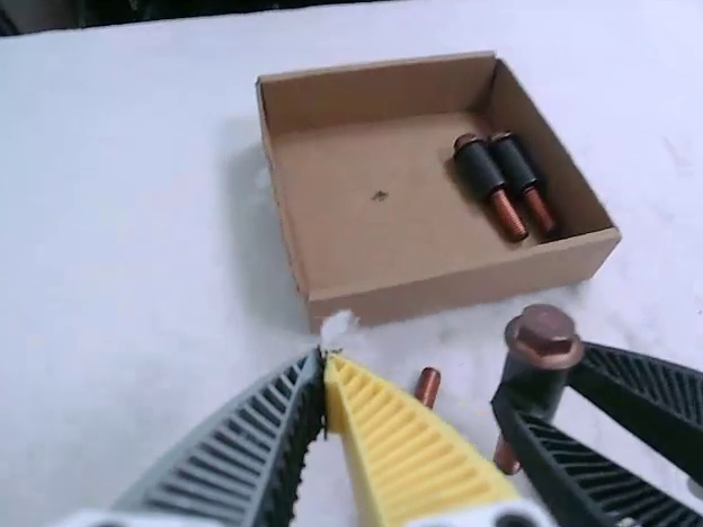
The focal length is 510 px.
Along the camera's viewing axis, the spot at 651,180 is 314 mm out.
The spot at 165,48 sits 401 mm from the camera.
The spot at 305,11 lies at a distance from the loose bolt at 427,386 of about 341 mm.
From the camera's viewpoint, the farther of the loose bolt at 427,386 and the spot at 305,11 is the spot at 305,11.
Depth-wise, of the spot at 613,470 and the spot at 490,195, the nearer is the spot at 613,470.
The distance between the camera and the spot at 90,45 comes out to 407 mm.
The z-distance from the camera to the spot at 552,289 is 268 mm.
